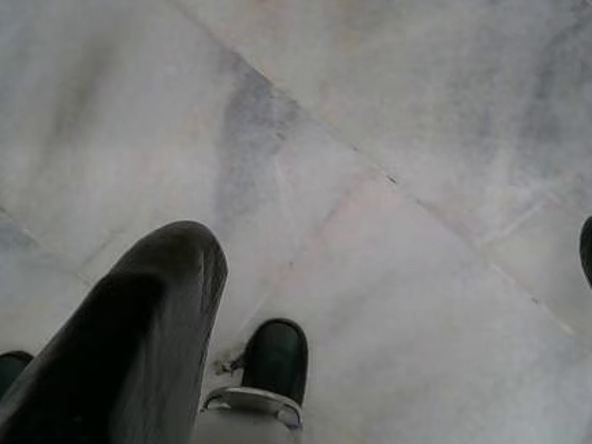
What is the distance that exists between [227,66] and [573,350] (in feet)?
1.746

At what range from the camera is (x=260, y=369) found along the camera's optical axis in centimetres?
61.3

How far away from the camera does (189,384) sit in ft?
0.287

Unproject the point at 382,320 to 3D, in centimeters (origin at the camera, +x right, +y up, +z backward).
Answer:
(10.2, -11.6, -64.6)

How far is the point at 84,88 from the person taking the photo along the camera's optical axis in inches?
26.34

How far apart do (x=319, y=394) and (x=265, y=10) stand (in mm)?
461

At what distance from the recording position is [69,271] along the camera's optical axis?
659mm

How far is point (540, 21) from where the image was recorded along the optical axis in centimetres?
65.3

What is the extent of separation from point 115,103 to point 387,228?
1.171 ft

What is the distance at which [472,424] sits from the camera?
64.1 centimetres

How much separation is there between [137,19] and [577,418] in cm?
70.8

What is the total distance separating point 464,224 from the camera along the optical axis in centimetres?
64.7

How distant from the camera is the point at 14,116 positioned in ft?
2.203

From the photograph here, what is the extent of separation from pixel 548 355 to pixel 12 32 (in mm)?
748

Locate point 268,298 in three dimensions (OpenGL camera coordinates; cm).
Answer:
(-3.1, -9.0, -65.1)

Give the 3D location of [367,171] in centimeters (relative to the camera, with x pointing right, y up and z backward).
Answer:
(8.5, 6.0, -65.2)

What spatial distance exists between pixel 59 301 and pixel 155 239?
0.625 metres

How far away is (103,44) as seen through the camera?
26.38 inches
